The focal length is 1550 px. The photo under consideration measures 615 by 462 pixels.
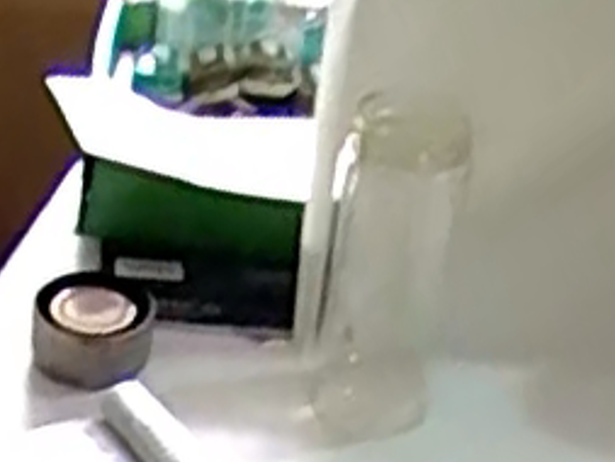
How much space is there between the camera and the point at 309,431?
0.780 m

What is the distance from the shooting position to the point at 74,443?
0.729 m

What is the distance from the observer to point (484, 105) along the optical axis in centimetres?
72.7

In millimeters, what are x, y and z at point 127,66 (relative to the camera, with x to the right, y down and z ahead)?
(-119, -108, 1015)

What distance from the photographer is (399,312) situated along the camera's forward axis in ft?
2.566

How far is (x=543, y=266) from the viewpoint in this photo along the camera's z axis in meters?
0.800

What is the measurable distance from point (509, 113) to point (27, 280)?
0.914ft

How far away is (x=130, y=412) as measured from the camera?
2.441ft

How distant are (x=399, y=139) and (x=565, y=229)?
11.6cm

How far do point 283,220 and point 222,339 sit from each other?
0.251 feet

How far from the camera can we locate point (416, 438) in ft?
2.547

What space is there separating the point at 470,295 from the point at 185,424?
0.521 feet

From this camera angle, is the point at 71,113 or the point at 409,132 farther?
the point at 71,113

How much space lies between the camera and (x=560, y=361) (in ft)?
2.766

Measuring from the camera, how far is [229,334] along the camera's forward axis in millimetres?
828

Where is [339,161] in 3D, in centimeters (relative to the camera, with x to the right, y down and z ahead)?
(1.5, -3.4, 75.9)

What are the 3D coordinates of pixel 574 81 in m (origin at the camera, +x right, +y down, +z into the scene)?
(0.128, -0.072, 0.743)

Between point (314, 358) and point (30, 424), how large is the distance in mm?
155

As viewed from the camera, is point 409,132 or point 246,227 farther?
point 246,227

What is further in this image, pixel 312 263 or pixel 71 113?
pixel 71 113

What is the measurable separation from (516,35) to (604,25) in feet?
0.137
